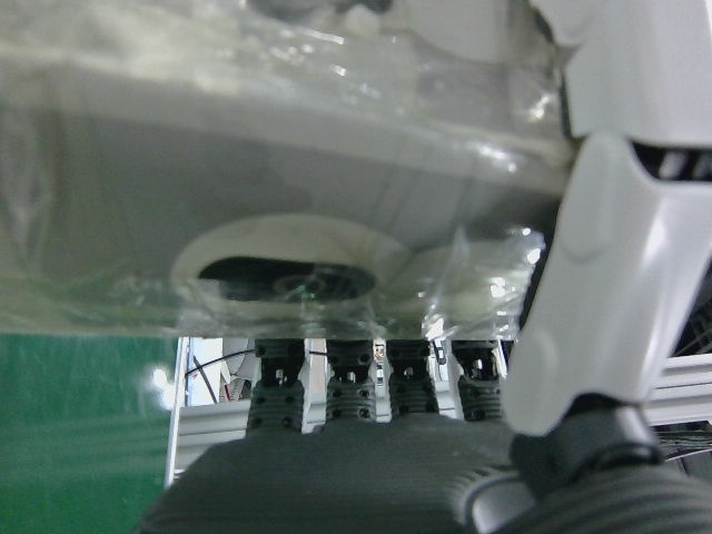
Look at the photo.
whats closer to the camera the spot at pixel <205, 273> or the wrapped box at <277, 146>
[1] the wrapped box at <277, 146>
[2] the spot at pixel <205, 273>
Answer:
1
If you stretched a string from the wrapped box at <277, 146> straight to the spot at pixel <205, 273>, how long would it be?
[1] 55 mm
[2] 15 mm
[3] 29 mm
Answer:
1
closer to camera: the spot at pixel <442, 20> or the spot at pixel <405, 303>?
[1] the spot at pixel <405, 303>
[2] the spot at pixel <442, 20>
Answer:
2
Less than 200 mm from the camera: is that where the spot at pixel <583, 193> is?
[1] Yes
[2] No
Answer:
1
